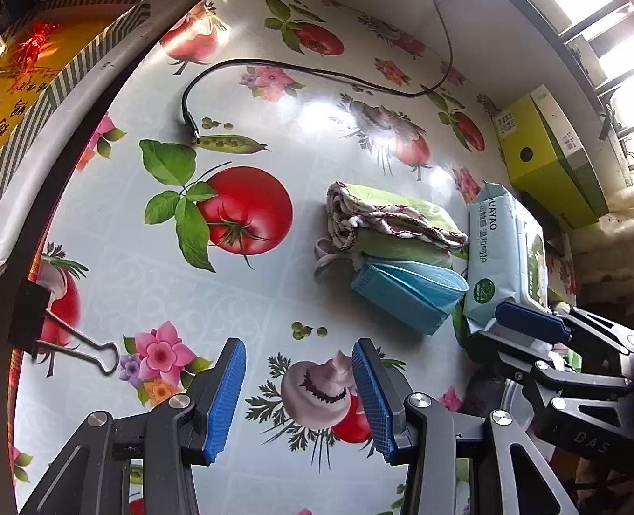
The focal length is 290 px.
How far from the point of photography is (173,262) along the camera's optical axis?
16.9 centimetres

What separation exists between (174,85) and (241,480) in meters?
0.31

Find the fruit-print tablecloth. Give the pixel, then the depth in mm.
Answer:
[252,310], 182 mm

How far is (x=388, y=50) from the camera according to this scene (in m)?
0.33

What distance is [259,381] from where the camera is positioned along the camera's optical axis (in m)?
0.17

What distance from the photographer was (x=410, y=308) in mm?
206

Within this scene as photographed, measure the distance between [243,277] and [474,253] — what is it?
221 millimetres

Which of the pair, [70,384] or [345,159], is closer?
[70,384]

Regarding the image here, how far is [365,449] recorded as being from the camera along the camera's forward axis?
0.19 m

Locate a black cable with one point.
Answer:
(293, 67)

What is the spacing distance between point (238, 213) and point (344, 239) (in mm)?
75

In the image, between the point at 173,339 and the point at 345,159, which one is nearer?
the point at 173,339

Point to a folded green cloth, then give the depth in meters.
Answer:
[392, 222], 0.190 meters

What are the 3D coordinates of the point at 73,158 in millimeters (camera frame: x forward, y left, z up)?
(167, 202, 89)

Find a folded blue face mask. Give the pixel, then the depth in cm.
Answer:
(410,291), 20.1 cm

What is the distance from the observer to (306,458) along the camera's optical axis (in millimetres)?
171

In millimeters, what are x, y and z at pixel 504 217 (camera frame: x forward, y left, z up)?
(238, -186, 41)

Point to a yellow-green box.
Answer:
[550, 156]

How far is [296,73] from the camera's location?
246 mm

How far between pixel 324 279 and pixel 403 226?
0.224 ft

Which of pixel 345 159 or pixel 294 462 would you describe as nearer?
pixel 294 462

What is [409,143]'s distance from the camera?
11.02 inches

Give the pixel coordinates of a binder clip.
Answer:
(29, 316)
